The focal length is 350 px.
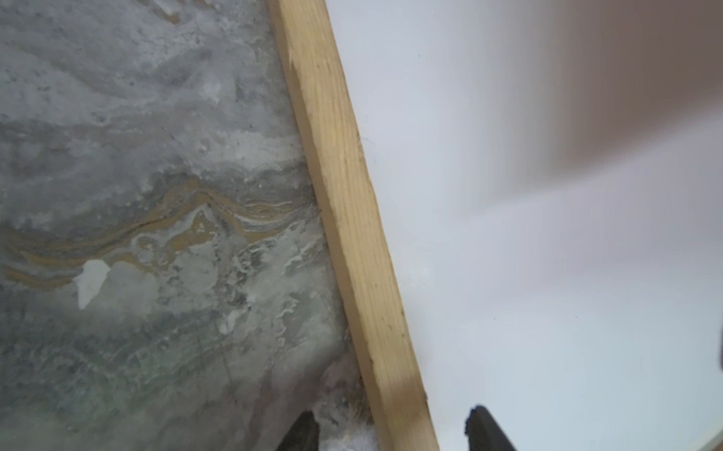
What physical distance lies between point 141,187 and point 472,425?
113 mm

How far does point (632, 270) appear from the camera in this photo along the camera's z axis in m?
0.153

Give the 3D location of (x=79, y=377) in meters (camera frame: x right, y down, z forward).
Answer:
(-0.077, 0.040, 0.103)

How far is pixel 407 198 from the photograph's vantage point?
5.08 inches

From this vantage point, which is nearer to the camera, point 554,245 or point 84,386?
point 84,386

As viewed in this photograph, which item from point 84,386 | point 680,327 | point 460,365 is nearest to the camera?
point 84,386

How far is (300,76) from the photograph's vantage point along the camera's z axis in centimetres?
10.4

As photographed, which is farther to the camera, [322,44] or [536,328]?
[536,328]

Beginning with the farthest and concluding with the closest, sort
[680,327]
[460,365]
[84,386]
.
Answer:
[680,327], [460,365], [84,386]

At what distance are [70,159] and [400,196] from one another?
0.326ft

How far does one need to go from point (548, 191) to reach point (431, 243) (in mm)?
59

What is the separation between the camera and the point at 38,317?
102mm

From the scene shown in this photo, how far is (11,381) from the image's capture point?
100 millimetres

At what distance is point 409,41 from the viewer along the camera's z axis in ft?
0.434

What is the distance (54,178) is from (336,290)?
0.280ft

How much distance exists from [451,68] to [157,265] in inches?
4.79

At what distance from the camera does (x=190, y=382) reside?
0.358 feet

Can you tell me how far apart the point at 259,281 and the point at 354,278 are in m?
0.033

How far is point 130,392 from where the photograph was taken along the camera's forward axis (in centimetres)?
10.6

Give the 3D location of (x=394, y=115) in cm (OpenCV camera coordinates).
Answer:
(1.3, -3.8, 13.0)

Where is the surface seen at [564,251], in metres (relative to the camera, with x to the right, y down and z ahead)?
(0.089, 0.011, 0.144)

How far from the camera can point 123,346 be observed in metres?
0.106

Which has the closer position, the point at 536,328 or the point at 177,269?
the point at 177,269
